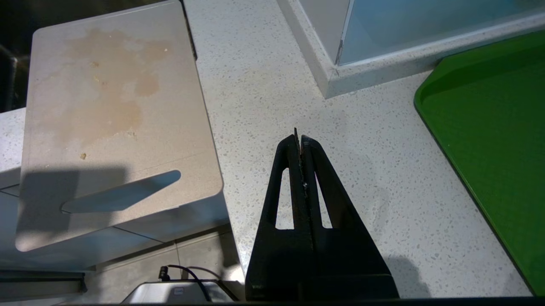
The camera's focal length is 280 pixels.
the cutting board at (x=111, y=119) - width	25.0 cm
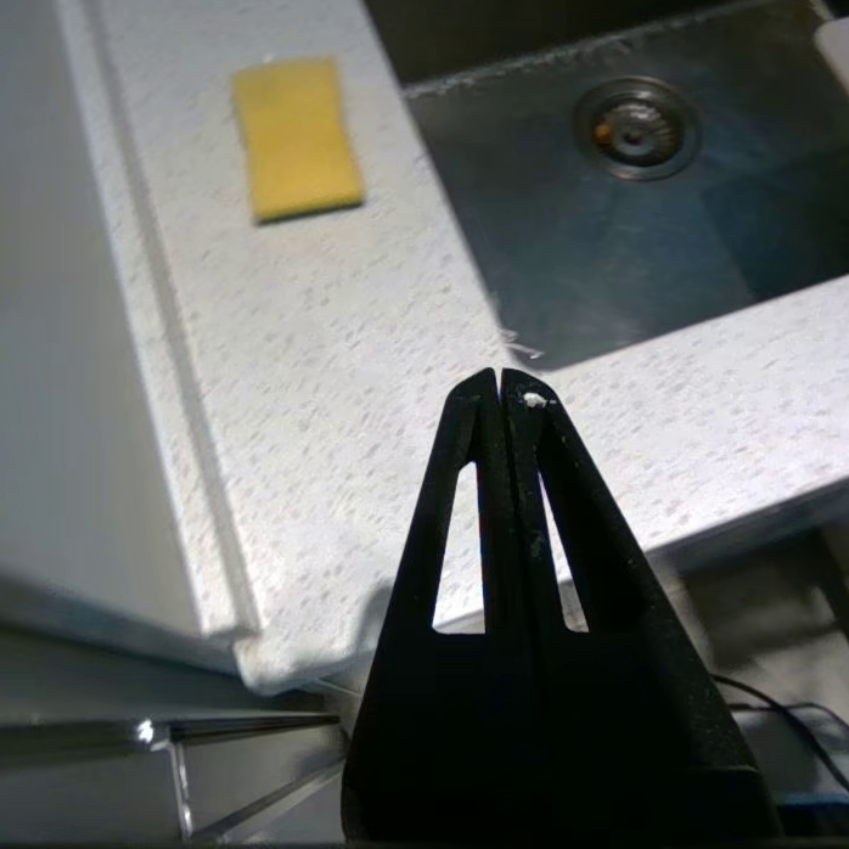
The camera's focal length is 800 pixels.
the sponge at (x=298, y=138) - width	5.5 cm
